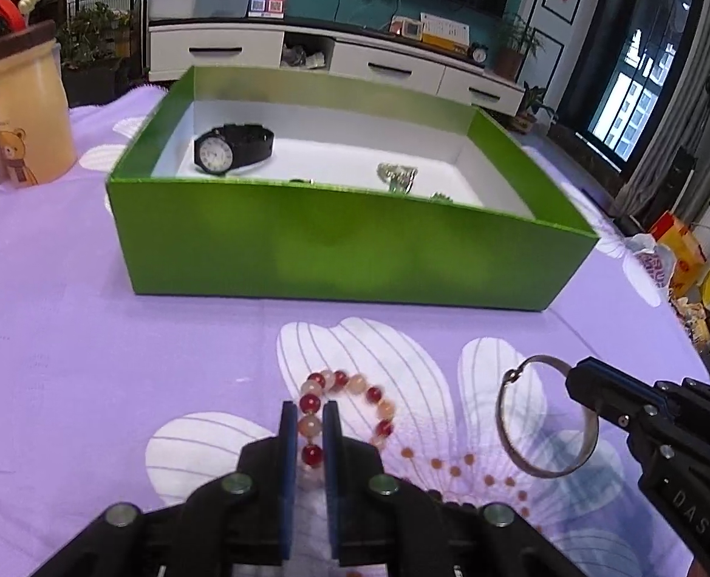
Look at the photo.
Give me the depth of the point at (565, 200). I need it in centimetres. 23.4 centimetres.
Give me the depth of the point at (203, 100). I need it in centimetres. 28.7 centimetres.
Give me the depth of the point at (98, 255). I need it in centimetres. 19.0 centimetres.
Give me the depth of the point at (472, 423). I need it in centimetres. 17.9 centimetres.
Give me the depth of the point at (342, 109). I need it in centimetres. 32.2 centimetres.
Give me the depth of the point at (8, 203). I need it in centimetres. 19.9 centimetres.
